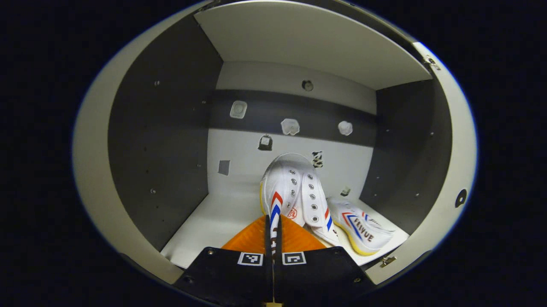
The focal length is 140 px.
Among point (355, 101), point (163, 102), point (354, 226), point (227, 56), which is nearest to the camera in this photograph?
point (163, 102)

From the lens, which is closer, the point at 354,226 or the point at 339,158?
the point at 354,226

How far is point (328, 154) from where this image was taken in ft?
1.113

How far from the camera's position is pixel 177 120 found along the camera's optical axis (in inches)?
6.74

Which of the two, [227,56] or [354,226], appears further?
[227,56]

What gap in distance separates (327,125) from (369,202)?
301 millimetres

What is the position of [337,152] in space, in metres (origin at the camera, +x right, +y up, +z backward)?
(0.175, 0.012, -0.339)

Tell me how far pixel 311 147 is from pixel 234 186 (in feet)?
0.752

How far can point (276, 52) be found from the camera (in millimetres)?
238

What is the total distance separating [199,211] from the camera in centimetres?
25.3

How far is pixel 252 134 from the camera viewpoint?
31.6 cm

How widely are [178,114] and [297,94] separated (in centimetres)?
26.5

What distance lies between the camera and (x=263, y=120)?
0.310 meters

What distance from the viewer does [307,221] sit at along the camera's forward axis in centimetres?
14.4

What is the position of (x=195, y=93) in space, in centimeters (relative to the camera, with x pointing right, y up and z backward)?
(-14.6, 13.4, -20.2)

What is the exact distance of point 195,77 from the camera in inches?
7.17

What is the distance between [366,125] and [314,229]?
358 millimetres

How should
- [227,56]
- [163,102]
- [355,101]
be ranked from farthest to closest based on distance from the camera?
[355,101] → [227,56] → [163,102]

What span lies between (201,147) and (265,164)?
0.161 meters

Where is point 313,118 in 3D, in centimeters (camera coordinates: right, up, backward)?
(10.0, 10.4, -31.6)

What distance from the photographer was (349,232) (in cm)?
18.7

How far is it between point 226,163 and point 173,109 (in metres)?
0.204

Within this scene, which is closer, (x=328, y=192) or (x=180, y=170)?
(x=180, y=170)
